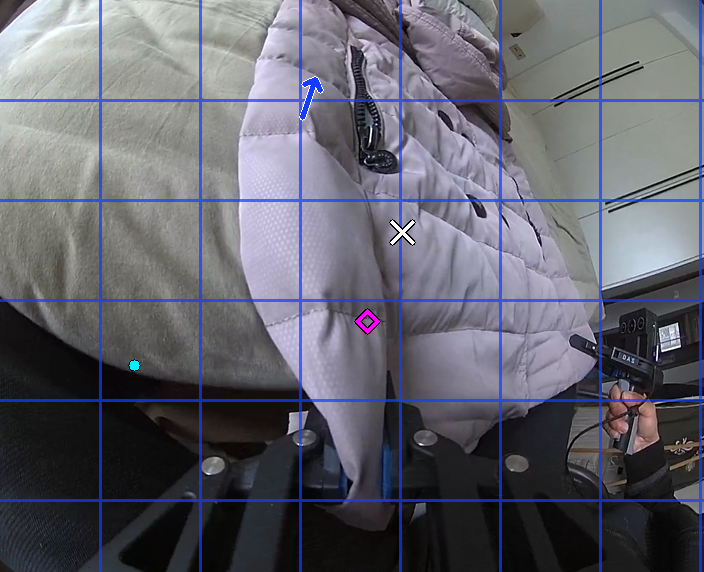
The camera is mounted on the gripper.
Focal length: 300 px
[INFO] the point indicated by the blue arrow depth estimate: 14 cm
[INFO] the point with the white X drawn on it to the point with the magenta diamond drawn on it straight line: 7 cm
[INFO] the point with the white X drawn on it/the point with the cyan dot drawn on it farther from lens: the point with the white X drawn on it
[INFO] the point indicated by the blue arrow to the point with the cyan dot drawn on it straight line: 17 cm
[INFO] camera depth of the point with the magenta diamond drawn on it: 10 cm
